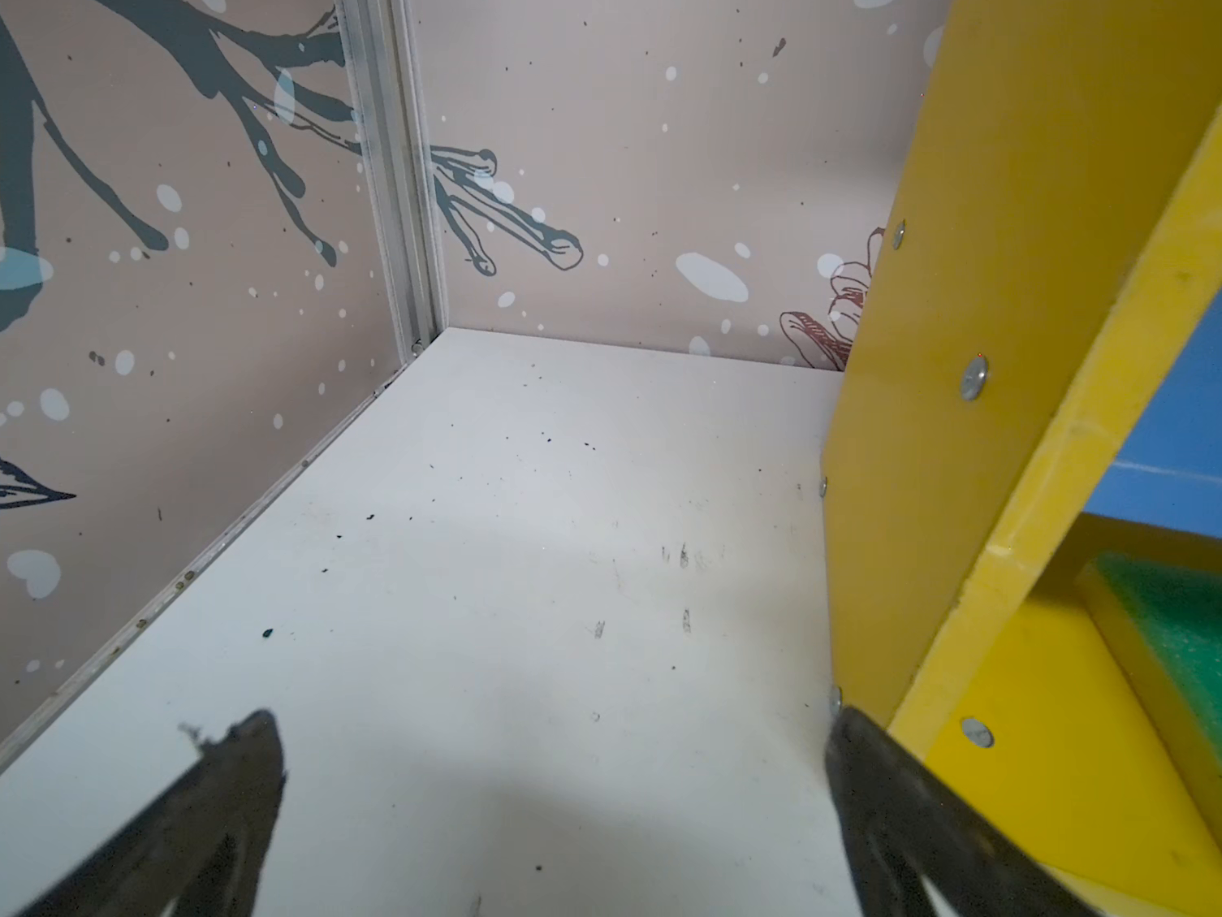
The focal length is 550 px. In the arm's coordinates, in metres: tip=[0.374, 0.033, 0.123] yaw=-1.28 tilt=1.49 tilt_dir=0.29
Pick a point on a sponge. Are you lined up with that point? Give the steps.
Sponge: at (1194, 632)
Going straight down, the gripper lands: below the image
Offset right in the image ~ 0.237 m
Offset up in the image ~ 0.075 m
Image right, in the arm's axes = (cos(yaw), sin(yaw)) = (cos(-1.28), sin(-1.28)) = (0.287, -0.958)
Image up, in the arm's axes = (-sin(yaw), cos(yaw)) = (0.958, 0.287)
Move = offset right * image right + offset up * image up = 0.237 * (0.287, -0.958) + 0.075 * (0.958, 0.287) = (0.140, -0.206) m
Target = tip + move = (0.374, 0.033) + (0.140, -0.206) = (0.514, -0.173) m
Distance to move = sqrt(0.140**2 + (-0.206)**2) = 0.249 m
Lined up (within 0.02 m)? 0.249 >= 0.02, so no
